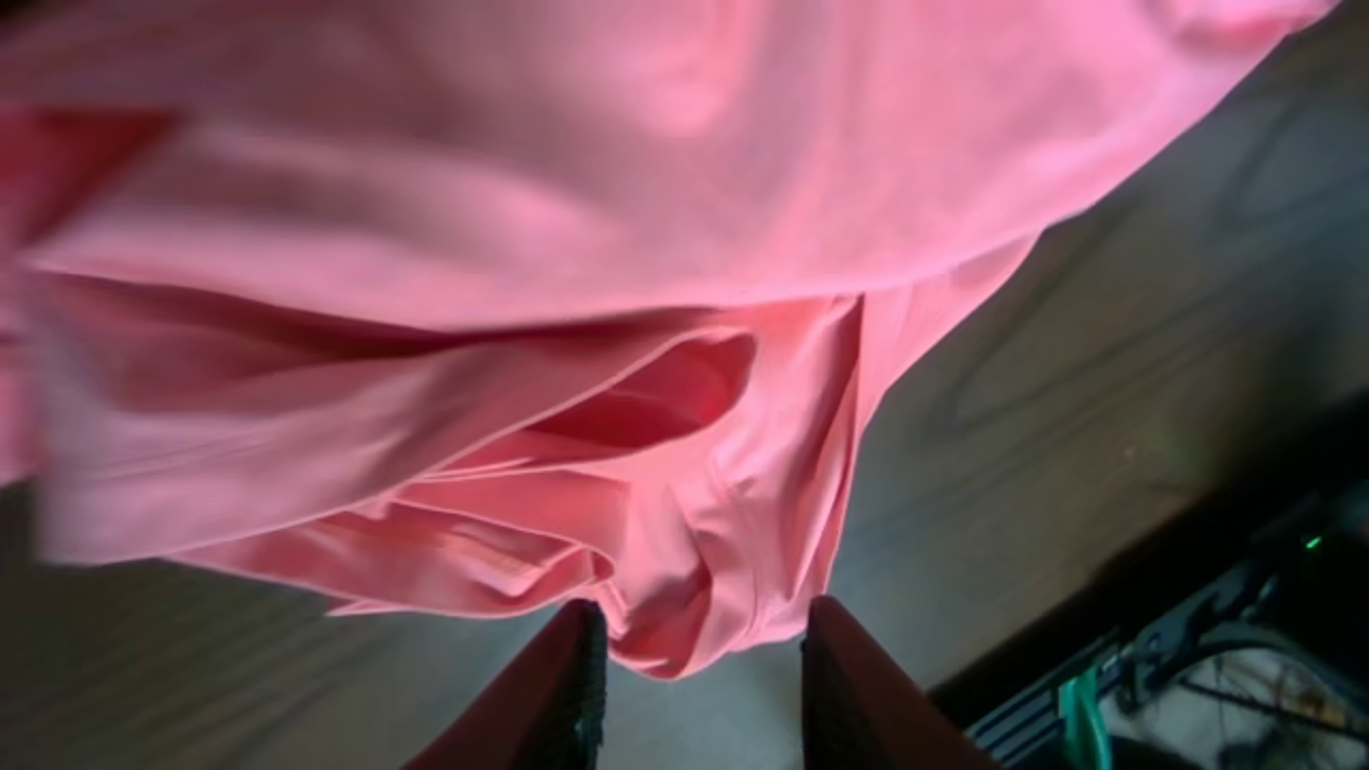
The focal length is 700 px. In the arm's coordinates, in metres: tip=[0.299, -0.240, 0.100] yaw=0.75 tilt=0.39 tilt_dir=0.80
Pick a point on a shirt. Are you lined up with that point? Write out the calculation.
Shirt: at (535, 255)
Going straight down, the gripper lands at: (566, 411)
Offset right in the picture ≈ -0.003 m
Offset up in the picture ≈ 0.035 m
Picture right, in the arm's axes = (cos(yaw), sin(yaw)) = (cos(0.75), sin(0.75)) = (0.732, 0.682)
Picture up, in the arm's axes = (-sin(yaw), cos(yaw)) = (-0.682, 0.732)
Move = offset right × picture right + offset up × picture up = -0.003 × (0.732, 0.682) + 0.035 × (-0.682, 0.732) = (-0.026, 0.024) m
New position = tip + move = (0.299, -0.240) + (-0.026, 0.024) = (0.273, -0.216) m
Length of the move = √((-0.026)² + 0.024²) = 0.035 m
Lined up (within 0.02 m)? 0.035 ≥ 0.02, so no
